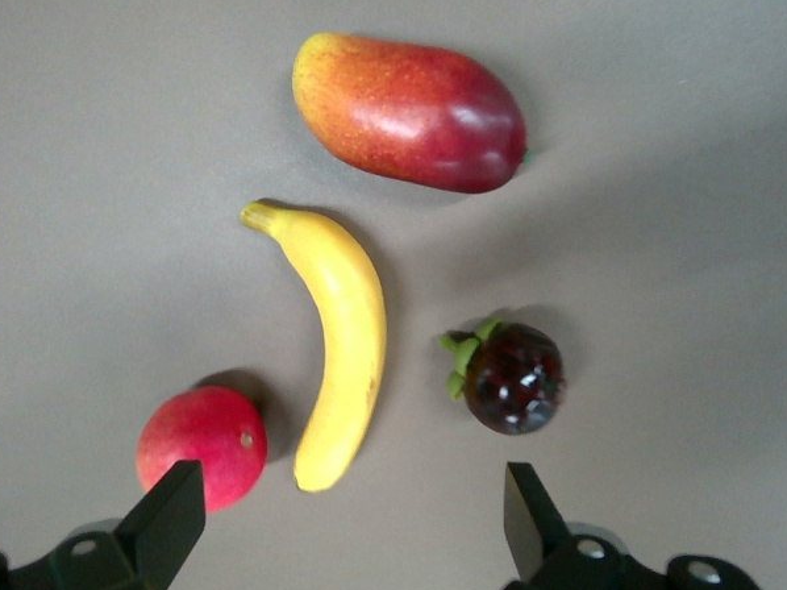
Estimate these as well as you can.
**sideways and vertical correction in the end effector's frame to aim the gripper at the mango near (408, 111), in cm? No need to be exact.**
It's 2 cm right and 14 cm up in the gripper's frame.

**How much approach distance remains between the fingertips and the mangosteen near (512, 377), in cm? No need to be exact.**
Around 11 cm forward.

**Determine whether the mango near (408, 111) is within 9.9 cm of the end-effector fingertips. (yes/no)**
No

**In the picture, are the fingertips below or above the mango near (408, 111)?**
The fingertips appear below the mango near (408, 111) in the picture.

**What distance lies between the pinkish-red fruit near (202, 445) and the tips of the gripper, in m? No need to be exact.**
The pinkish-red fruit near (202, 445) is 0.16 m away.

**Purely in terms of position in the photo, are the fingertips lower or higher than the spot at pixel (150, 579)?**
In the photo, the fingertips appear higher than the spot at pixel (150, 579).

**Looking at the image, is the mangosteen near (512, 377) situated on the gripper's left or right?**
Right, that's it.

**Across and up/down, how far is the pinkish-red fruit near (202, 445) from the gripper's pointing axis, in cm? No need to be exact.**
You'd move 10 cm left and 4 cm down.

